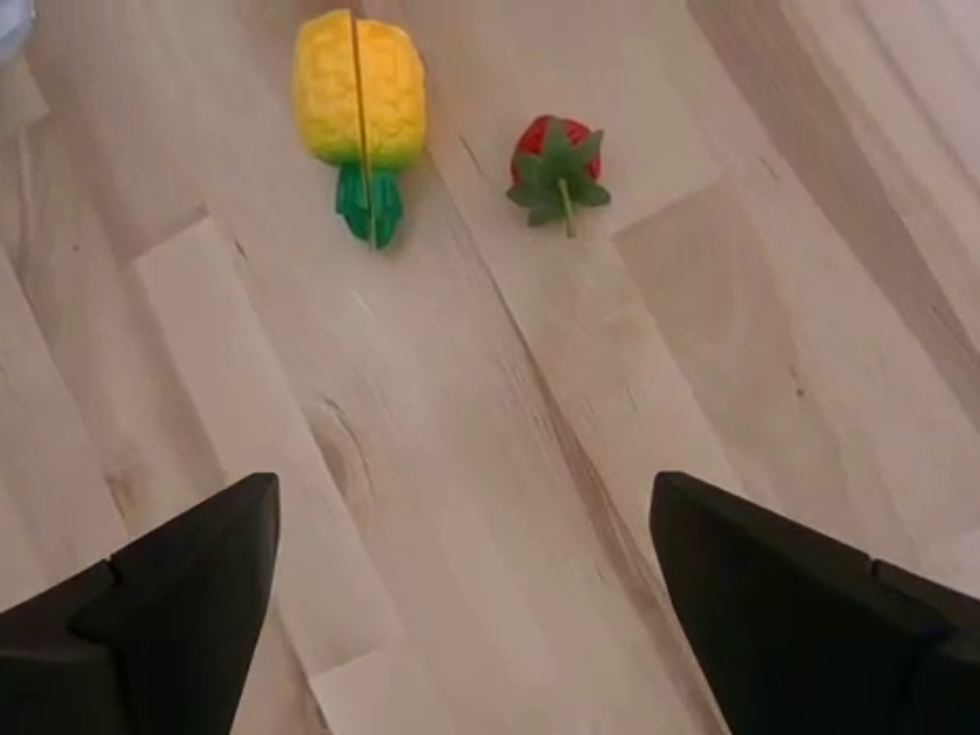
What side-to-side motion aligns the claw with the pineapple located at 391,64?
Answer:
left by 0.7 inches
The small strawberry located at 555,160 left of the gripper?
Answer:
no
After a 3 inches push forward along its pointing axis, is the end effector still shy of the small strawberry located at 555,160?
Answer:
yes
Quick check: fingertips to the pineapple located at 391,64, along the approach axis, how far?
Answer:
6.4 inches
